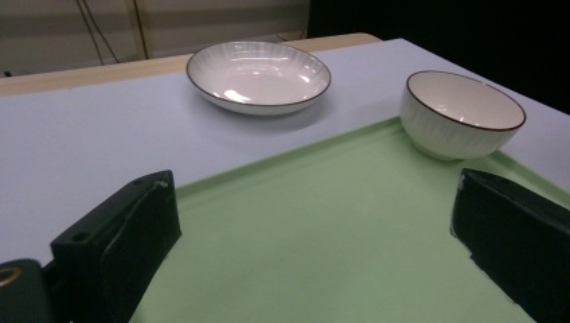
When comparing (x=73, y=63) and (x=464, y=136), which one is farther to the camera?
(x=73, y=63)

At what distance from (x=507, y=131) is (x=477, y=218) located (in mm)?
231

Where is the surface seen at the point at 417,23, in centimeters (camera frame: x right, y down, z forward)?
(39.7, -41.5, 87.0)

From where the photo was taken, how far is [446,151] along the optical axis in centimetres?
27.6

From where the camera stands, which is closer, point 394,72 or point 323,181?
point 323,181

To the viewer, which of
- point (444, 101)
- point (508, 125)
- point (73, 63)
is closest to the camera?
point (508, 125)

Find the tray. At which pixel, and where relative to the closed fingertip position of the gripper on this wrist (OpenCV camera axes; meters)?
(323, 257), offset (0.019, 0.063, 0.101)

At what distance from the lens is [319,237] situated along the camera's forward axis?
227 millimetres

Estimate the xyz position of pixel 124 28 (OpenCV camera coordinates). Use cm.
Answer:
(-72.0, -59.5, 129.7)

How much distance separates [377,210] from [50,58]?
1.49 meters

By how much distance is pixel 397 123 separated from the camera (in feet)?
1.16

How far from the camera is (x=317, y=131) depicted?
0.34 m

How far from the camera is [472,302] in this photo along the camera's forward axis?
0.666ft

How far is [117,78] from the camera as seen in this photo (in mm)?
418

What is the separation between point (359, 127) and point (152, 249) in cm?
28.1

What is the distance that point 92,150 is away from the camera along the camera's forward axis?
10.72 inches

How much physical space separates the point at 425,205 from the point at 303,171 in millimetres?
116

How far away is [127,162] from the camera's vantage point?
0.27m
